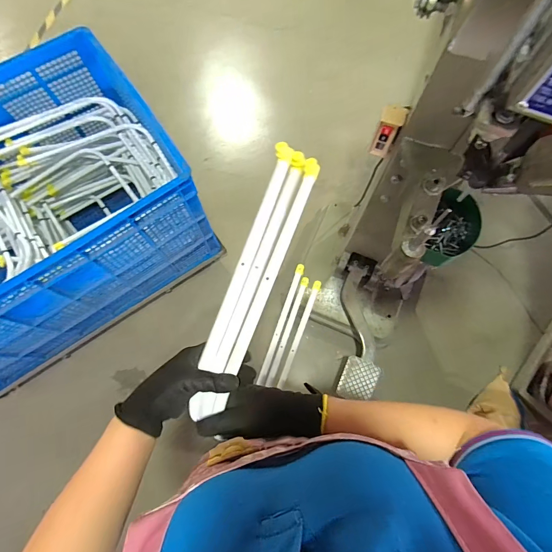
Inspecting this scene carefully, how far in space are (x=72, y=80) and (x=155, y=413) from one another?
1.310m

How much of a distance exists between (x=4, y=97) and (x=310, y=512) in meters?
1.494

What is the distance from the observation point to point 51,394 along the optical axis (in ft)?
4.952

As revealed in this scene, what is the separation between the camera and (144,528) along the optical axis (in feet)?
0.738

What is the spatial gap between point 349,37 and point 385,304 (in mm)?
1993

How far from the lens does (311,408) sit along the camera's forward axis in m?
0.389

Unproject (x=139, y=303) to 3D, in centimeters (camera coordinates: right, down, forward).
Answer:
(-59.2, 12.1, 145.7)

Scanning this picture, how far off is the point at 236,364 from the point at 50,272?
76.8 cm

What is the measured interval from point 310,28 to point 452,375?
2.281 meters

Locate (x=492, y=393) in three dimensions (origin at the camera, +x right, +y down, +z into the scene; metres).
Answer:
(0.926, 0.507, 1.423)

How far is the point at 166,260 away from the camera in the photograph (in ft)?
4.244

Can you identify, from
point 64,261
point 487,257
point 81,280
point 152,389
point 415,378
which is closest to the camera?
point 152,389

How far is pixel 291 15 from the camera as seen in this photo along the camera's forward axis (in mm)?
2192

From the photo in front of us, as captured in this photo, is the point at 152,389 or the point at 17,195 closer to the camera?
the point at 152,389

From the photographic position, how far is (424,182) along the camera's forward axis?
0.610 metres

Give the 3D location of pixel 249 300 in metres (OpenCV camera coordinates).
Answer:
(-0.036, 0.035, 0.467)

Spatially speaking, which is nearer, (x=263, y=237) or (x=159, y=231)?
(x=263, y=237)

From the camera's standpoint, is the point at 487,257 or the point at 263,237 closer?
the point at 263,237

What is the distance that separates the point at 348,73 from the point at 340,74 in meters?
0.061

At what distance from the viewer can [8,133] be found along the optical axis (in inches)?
47.60

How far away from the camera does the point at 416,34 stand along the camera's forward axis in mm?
2273

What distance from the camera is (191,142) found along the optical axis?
5.975ft

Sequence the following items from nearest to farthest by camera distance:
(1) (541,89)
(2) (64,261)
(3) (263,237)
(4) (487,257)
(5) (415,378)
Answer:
1. (1) (541,89)
2. (3) (263,237)
3. (2) (64,261)
4. (5) (415,378)
5. (4) (487,257)
